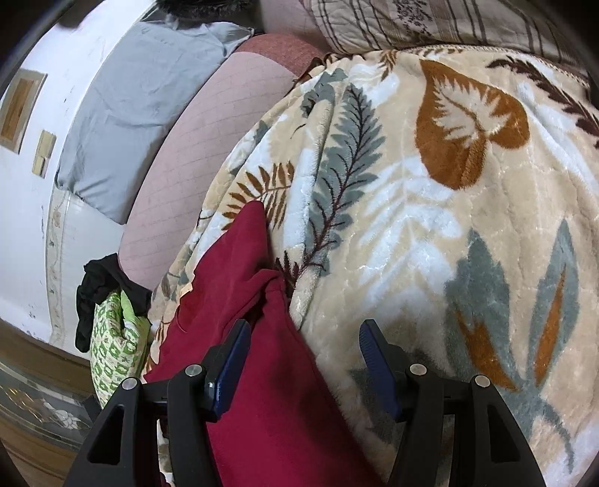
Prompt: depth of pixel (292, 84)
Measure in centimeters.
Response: 35.7 centimeters

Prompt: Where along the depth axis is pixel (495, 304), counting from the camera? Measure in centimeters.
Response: 8.6 centimeters

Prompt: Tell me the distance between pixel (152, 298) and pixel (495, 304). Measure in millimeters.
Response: 662 millimeters

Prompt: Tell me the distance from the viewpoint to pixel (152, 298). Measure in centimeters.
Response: 52.1 centimeters

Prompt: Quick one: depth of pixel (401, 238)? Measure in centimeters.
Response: 14.4 centimeters

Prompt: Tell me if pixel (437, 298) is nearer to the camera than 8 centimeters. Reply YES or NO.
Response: NO

